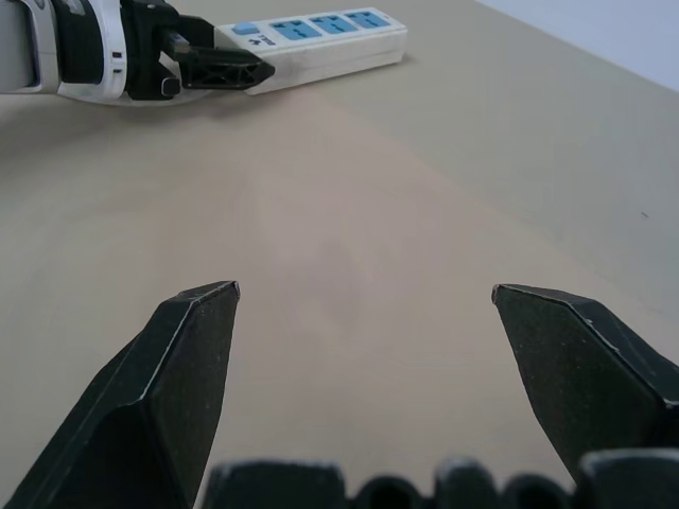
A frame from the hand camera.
When the point at <57, 263> and the point at <153, 349> are compared by distance to the camera, the closer is the point at <153, 349>.
The distance between the lens and the point at <363, 16> is 0.40 m.
The point at <207, 106> appears at a camera distance of 0.33 m.
For the point at <279, 55> versus the point at <520, 335>, closer to the camera is the point at <520, 335>.
The point at <105, 129> is at a depth of 0.29 m.
Measured point to point, the point at <57, 263> and the point at <363, 16> are 0.34 m apart.
